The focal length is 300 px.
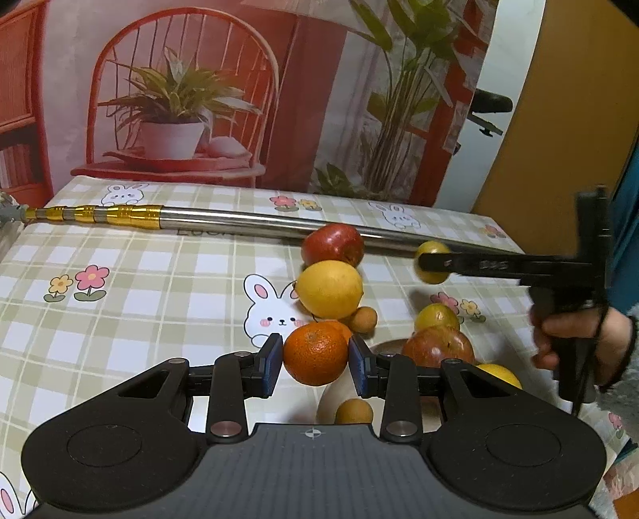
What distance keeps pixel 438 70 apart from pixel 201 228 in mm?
634

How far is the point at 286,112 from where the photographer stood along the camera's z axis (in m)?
0.557

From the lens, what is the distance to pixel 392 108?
1.965ft

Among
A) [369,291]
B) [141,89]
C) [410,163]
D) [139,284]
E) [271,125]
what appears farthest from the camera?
[410,163]

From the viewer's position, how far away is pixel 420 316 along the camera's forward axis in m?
0.270

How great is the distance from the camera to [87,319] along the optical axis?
0.208 metres

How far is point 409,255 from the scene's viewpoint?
401mm

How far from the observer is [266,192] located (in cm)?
46.8

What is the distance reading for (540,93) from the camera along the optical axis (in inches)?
16.95

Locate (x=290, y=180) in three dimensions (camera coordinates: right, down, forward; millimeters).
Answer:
(-57, -205, 668)

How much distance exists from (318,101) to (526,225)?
543 mm

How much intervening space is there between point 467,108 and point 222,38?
606 mm

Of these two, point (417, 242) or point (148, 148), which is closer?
point (417, 242)

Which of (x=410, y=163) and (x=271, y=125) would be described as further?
(x=410, y=163)

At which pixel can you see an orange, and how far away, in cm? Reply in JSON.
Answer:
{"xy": [316, 353], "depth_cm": 13.2}

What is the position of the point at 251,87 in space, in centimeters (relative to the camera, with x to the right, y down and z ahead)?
(-12.4, -35.7, 50.0)

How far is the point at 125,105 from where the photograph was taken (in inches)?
17.23

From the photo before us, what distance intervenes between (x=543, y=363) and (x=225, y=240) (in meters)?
0.349

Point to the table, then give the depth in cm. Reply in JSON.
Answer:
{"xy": [160, 288], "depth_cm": 25.9}
